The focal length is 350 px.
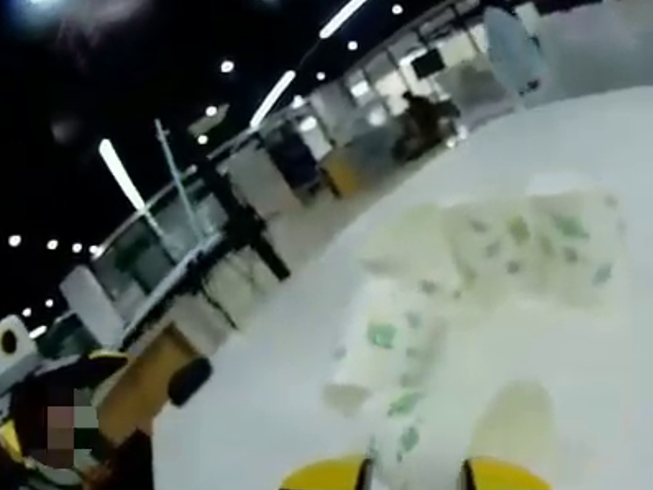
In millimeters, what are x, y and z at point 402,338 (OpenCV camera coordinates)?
(47, 58, 207)

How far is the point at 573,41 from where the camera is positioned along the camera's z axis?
639 millimetres

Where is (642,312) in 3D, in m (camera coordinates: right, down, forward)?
(0.185, 0.032, 0.141)

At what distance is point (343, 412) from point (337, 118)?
20.192ft

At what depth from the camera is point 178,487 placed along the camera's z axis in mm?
292

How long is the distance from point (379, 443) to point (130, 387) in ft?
6.441

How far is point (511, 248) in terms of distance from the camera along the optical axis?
217mm

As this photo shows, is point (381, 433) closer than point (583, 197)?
Yes

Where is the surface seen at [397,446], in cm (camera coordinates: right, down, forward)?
(2.5, 7.8, 11.6)

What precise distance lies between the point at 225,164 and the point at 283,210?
1.392 metres

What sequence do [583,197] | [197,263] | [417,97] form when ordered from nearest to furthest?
[583,197]
[197,263]
[417,97]

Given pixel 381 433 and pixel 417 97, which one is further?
pixel 417 97

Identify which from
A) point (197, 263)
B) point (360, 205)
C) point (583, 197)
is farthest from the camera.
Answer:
point (360, 205)

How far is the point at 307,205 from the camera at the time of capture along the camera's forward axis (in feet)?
20.418

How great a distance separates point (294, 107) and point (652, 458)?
6346 millimetres

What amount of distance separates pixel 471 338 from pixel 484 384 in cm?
4.7

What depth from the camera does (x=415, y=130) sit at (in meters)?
5.286

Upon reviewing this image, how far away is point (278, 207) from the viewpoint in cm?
621.2

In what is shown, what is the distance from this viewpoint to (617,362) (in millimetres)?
129

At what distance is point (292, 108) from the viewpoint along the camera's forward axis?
5.853 m

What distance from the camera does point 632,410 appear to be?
0.102 metres

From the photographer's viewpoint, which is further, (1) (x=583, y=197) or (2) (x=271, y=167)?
(2) (x=271, y=167)

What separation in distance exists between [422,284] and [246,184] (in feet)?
20.372
